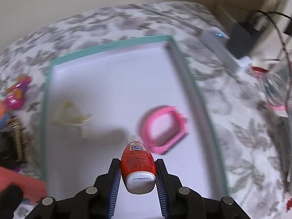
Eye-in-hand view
The real-world width of the orange glue bottle at pixel (138, 167) is close to 27 millimetres.
Seen from the camera, the orange glue bottle at pixel (138, 167) lies at a depth of 100 millimetres.
